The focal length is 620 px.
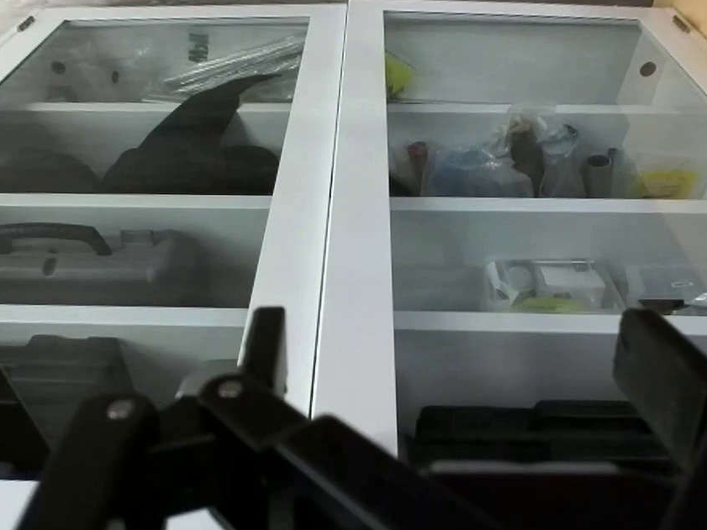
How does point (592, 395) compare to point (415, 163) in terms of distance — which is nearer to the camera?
point (592, 395)

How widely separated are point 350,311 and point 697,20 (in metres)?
0.959

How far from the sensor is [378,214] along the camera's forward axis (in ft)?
2.137

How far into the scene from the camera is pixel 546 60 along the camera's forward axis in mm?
1216

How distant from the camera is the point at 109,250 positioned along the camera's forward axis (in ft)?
2.498

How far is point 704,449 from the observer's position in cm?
9.5

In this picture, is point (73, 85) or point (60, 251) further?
point (73, 85)

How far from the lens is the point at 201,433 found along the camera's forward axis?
110 millimetres

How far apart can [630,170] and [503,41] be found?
1.176ft

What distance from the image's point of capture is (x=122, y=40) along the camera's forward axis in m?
1.205

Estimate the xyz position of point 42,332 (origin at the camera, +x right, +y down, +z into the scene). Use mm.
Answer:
(-322, 70, 631)

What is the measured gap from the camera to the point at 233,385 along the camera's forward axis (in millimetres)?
114

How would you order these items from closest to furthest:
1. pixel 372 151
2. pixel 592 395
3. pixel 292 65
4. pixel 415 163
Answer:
pixel 592 395, pixel 372 151, pixel 415 163, pixel 292 65

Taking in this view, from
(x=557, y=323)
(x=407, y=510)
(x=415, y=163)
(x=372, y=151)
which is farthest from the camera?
(x=415, y=163)

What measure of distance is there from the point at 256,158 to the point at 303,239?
0.369 meters

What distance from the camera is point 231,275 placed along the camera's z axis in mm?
843

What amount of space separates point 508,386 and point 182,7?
98.5 centimetres

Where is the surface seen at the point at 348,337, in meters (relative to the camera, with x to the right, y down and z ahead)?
(-0.004, 0.061, 0.519)

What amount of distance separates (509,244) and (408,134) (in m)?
0.292

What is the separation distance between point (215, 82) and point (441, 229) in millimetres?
601

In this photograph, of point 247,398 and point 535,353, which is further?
point 535,353

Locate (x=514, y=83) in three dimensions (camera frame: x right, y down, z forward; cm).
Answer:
(32.0, -36.3, 124.2)

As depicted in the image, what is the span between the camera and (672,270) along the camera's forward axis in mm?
818
